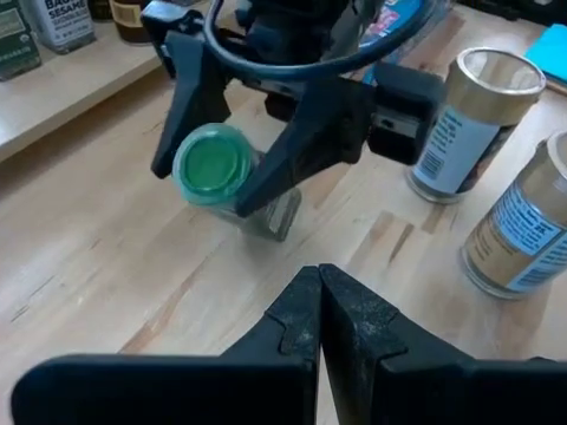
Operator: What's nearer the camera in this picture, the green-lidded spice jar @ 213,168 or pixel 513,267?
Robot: green-lidded spice jar @ 213,168
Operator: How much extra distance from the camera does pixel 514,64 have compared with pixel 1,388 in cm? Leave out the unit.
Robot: 4.6
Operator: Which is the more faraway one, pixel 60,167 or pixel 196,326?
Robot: pixel 60,167
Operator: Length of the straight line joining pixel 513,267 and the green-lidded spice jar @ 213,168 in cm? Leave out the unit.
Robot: 20.2
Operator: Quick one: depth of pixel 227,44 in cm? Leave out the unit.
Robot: 22.0
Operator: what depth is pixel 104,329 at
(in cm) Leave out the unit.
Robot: 24.4
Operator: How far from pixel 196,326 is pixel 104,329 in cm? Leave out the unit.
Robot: 5.9
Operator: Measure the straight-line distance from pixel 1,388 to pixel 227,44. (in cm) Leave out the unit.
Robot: 24.1
